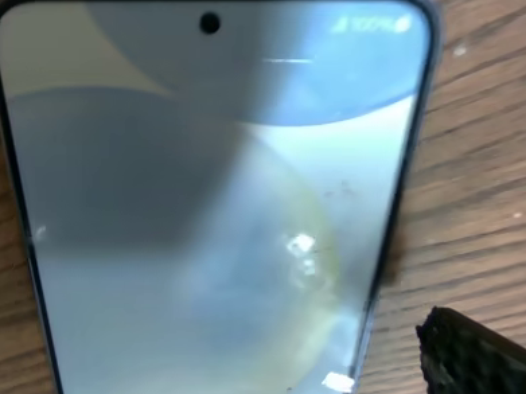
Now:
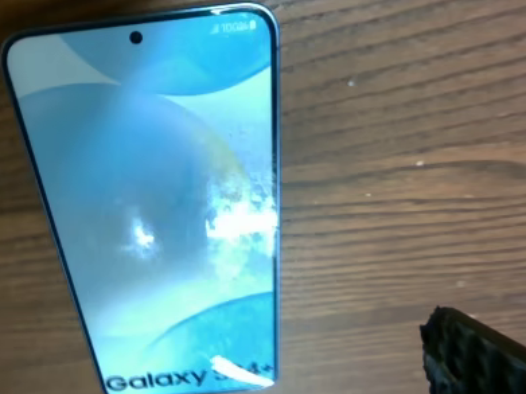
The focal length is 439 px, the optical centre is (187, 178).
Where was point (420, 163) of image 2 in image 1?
out of view
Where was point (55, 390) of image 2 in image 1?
out of view
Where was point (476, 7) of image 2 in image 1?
out of view
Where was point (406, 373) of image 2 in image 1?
out of view
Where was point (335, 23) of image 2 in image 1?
out of view
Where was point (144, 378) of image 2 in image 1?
out of view
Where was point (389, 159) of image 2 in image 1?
out of view
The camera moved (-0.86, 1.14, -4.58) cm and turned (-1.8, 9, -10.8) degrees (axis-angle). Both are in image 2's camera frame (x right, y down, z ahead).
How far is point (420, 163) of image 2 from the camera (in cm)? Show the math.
In image 1: out of view, so can't triangulate
Depth ≈ 14.8 cm
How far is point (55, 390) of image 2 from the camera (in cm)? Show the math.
In image 1: out of view, so can't triangulate
Depth ≈ 19.5 cm
